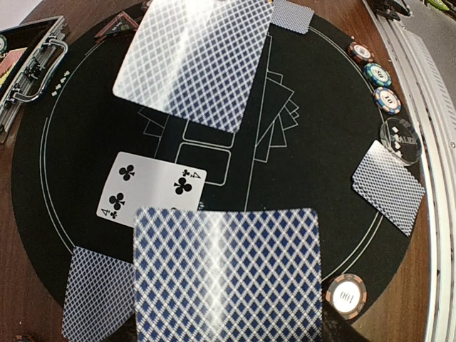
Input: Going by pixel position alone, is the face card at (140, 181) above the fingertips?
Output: yes
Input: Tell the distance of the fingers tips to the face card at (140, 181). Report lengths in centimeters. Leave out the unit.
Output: 13.9
